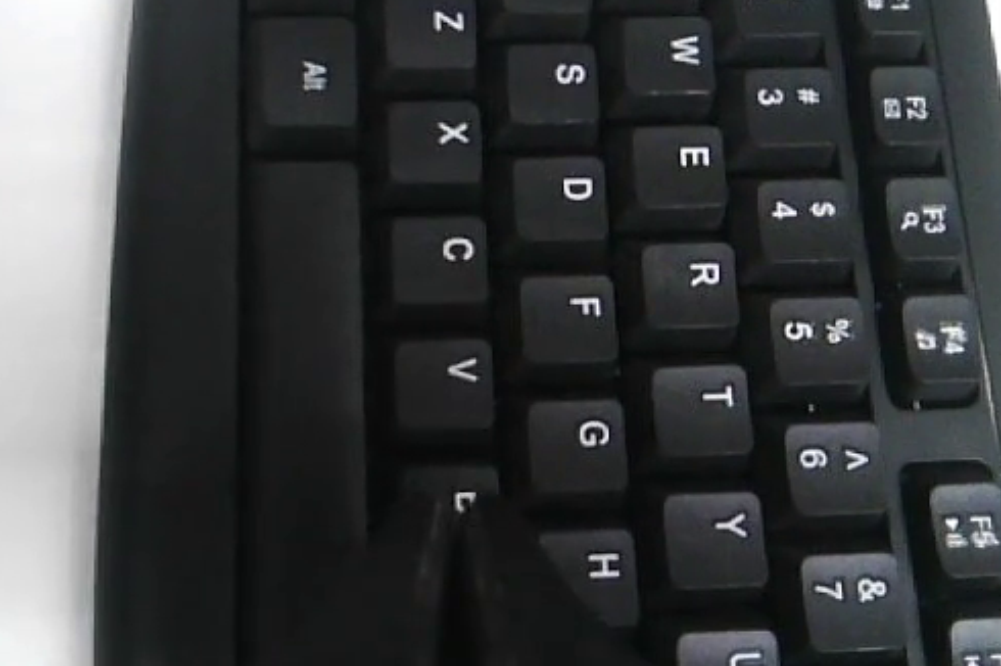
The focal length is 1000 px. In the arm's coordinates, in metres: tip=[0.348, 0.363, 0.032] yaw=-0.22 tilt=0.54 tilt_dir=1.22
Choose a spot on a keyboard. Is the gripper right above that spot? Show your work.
Keyboard: pixel (595, 207)
Going straight down, the gripper lands at: (437, 607)
Gap right in the image ~ 0.023 m
Gap up in the image ~ 0.059 m
Image right, in the arm's axes = (cos(yaw), sin(yaw)) = (cos(-0.22), sin(-0.22)) = (0.976, -0.218)
Image up, in the arm's axes = (-sin(yaw), cos(yaw)) = (0.218, 0.976)
Move = gap right * image right + gap up * image up = 0.023 * (0.976, -0.218) + 0.059 * (0.218, 0.976) = (0.035, 0.053) m
New position = tip + move = (0.348, 0.363) + (0.035, 0.053) = (0.383, 0.416) m
Length of the move = sqrt(0.035**2 + 0.053**2) = 0.064 m
Lined up (within 0.02 m)? 0.064 >= 0.02, so no
